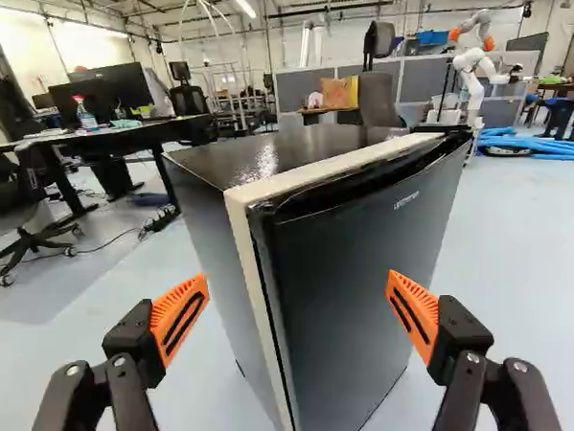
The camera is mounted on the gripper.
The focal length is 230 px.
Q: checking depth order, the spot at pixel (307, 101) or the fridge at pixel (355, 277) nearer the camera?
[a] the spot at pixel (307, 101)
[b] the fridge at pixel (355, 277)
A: [b]
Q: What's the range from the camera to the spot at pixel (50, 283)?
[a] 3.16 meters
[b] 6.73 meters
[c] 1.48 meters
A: [c]
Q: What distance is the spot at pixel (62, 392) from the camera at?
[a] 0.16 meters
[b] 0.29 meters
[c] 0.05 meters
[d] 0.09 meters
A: [d]
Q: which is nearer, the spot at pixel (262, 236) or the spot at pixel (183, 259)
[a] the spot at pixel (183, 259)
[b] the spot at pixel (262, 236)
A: [b]
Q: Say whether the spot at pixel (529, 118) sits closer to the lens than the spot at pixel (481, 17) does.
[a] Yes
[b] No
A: [b]
